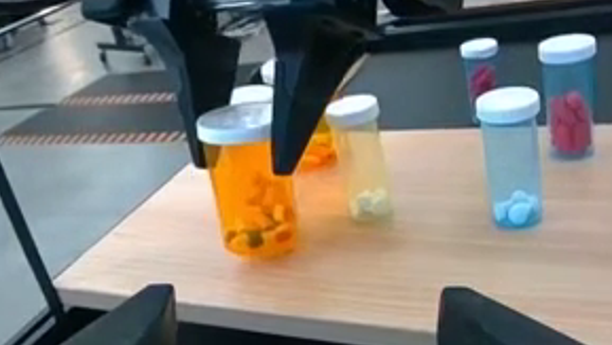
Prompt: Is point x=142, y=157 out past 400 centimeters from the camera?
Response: no

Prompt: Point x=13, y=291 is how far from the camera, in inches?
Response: 69.5 inches

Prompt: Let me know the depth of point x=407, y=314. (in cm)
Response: 29.0 centimeters

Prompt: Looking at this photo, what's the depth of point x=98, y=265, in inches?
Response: 15.3 inches

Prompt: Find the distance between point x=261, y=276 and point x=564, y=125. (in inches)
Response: 6.9 inches

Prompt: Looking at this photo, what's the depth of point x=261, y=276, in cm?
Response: 33.8 centimeters

